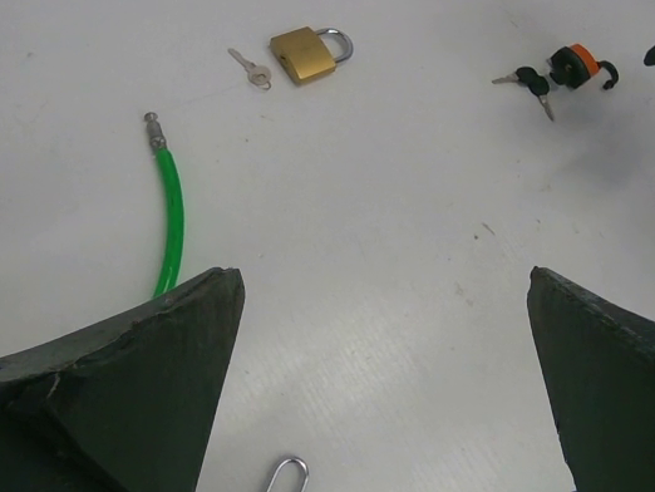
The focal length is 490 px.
Operator: Determine the physical width of the padlock.
A) 1.9 inches B) 3.3 inches C) 5.7 inches
Robot: A
Operator: Report the depth value at the padlock.
A) 11.2 inches B) 16.8 inches C) 7.4 inches
Robot: B
Operator: Say how far the padlock at pixel [308, 54] is from the key at pixel [247, 67].
A) 1.1 inches B) 0.6 inches C) 2.1 inches D) 3.9 inches
Robot: C
